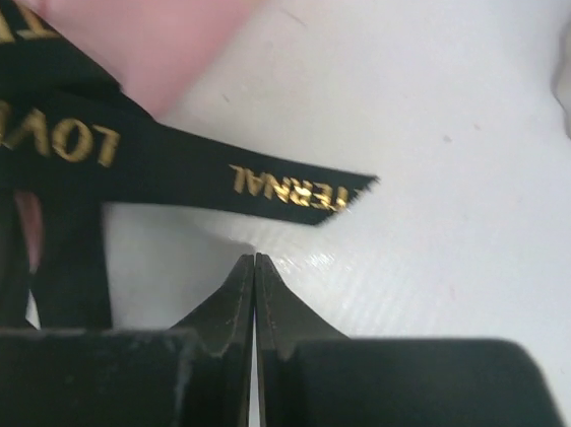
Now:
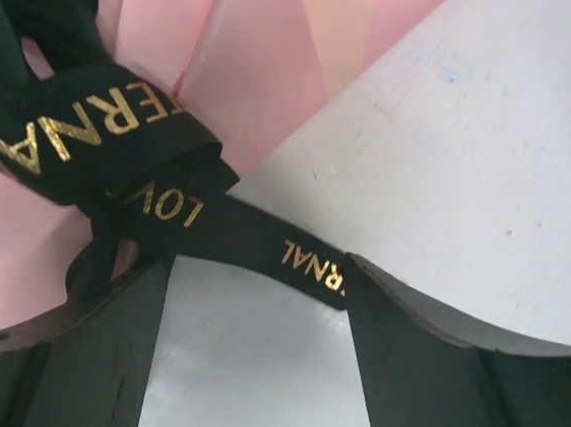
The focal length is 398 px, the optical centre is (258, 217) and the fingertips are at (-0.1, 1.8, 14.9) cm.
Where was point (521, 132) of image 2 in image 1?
[446, 29]
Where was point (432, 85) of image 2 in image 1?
out of view
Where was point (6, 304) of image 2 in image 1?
out of view
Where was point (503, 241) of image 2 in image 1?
[442, 150]
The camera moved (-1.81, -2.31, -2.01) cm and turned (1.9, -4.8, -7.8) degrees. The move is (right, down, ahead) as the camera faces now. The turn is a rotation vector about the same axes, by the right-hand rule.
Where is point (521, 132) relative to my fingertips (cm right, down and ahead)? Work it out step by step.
In image 1: (446, 29)
Lens distortion: small
With the camera's turn undone = (446, 29) rotated by (-1.9, 4.8, 7.8) degrees = (510, 67)
Parallax in y = 67 - 132 = -65 px
Pixels from centre = 67 - 217 = -150 px
Depth = (focal length * move down - pixels from centre * move ahead) / parallax = (398 * (-2.31) - (-150) * (-2.01)) / (-65) = (-919.38 - 301.5) / (-65) = -1220.88 / (-65) = 18.8 cm
Right of the camera ~ 12.6 cm
Down from the camera ~ -4.1 cm
From the fingertips = (right, down, depth) - fingertips = (12.6, -4.1, 18.8) - (-0.1, 1.8, 14.9) = (12.7, -5.9, 3.9) cm
Between the fingers? no
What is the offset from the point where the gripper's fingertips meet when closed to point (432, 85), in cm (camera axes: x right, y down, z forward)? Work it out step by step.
In image 1: out of view, so can't triangulate
Estimated depth ~ 17.9 cm
Right of the camera = (x - centre x) * depth / focal length = (432 - 258) * 17.9 / 398 = 7.8 cm
Down from the camera = (y - centre y) * depth / focal length = (85 - 217) * 17.9 / 398 = -5.9 cm
From the fingertips = (right, down, depth) - fingertips = (7.8, -5.9, 17.9) - (-0.1, 1.8, 14.9) = (7.9, -7.7, 3.0) cm
Between the fingers? no
